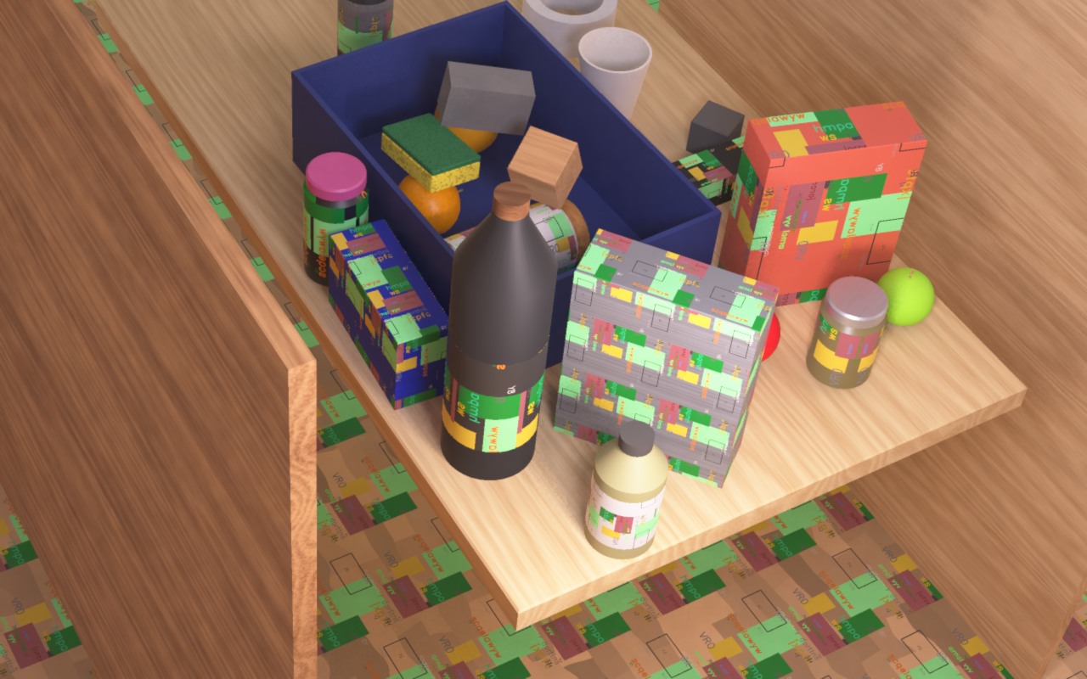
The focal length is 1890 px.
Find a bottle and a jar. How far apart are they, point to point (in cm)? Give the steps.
Bottle: pixel (626, 493), depth: about 160.4 cm
Jar: pixel (847, 333), depth: about 177.4 cm
Gap across the image: about 25.5 cm
Depth gap = 177.4 - 160.4 = 17.0 cm
Distance = sqrt(gap across the image^2 + depth gap^2) = sqrt(25.5^2 + 17.0^2) = 30.6 cm
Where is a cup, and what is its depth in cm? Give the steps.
Pixel: (616, 64)
Edges: (579, 57), (643, 79)
Size in the image = sqrt((643 - 579)^2 + (79 - 57)^2) = 68 px
Real size: about 7.3 cm
Distance = focal length * real size / size in the image = 1890 * 7.3 / 68 = 202.9 cm
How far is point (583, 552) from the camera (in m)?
1.673
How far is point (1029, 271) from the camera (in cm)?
217.8
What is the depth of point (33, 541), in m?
2.463
